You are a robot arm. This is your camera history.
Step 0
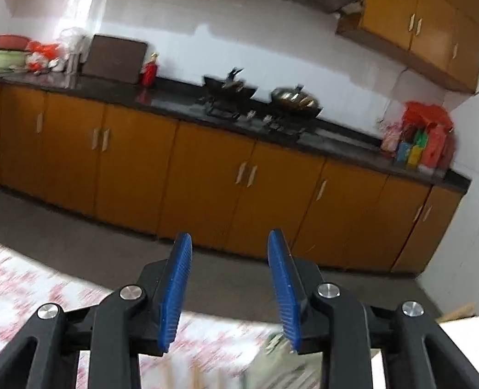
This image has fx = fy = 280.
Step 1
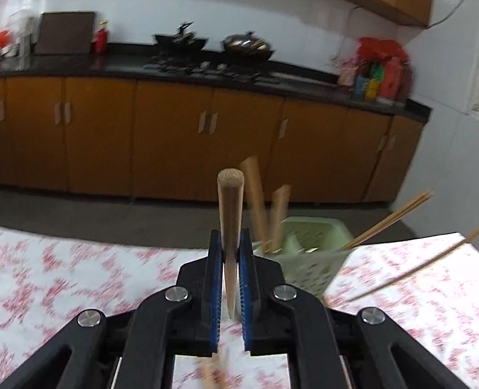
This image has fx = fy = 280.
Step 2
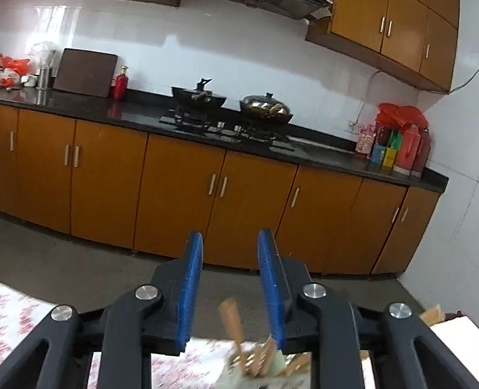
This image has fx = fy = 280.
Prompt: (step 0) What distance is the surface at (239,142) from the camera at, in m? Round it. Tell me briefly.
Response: It's about 1.3 m away.

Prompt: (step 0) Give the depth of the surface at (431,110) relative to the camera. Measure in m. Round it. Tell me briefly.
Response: It's about 1.7 m away.

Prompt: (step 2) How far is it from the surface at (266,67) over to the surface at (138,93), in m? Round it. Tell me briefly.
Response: It comes to 0.9 m.

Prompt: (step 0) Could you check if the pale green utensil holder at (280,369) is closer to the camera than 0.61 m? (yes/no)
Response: Yes

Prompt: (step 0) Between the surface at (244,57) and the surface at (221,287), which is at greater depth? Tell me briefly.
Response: The surface at (244,57) is further away.

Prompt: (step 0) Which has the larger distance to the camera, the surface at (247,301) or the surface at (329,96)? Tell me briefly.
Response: My answer is the surface at (329,96).

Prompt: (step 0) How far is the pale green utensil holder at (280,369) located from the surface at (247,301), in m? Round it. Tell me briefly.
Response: About 1.1 m, straight-line.

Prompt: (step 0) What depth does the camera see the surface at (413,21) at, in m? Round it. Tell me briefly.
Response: The surface at (413,21) sits about 1.3 m away.

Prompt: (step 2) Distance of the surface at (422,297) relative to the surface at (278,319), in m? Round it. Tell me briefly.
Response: 2.2 m or so.

